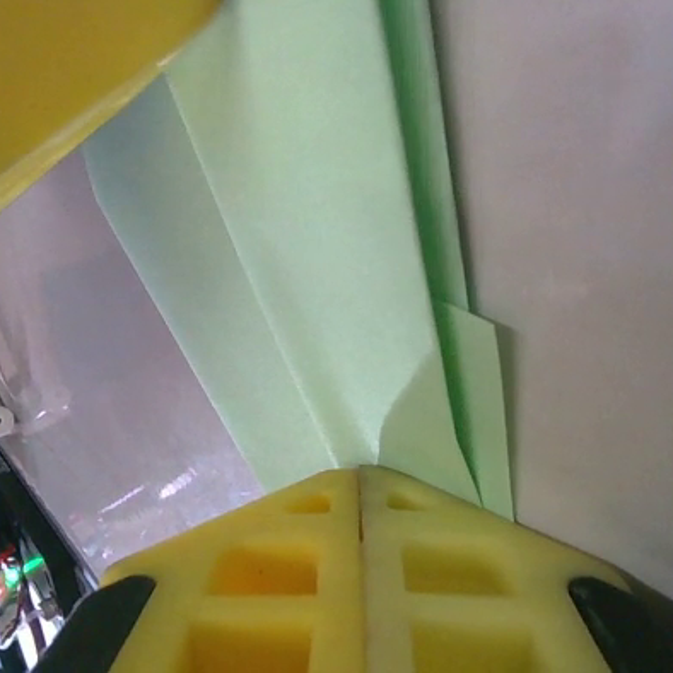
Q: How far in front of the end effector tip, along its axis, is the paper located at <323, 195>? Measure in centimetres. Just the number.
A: 0.6
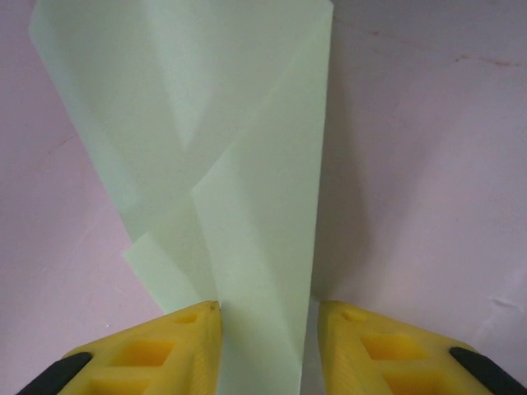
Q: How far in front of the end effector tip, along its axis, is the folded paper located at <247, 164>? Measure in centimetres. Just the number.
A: 3.2
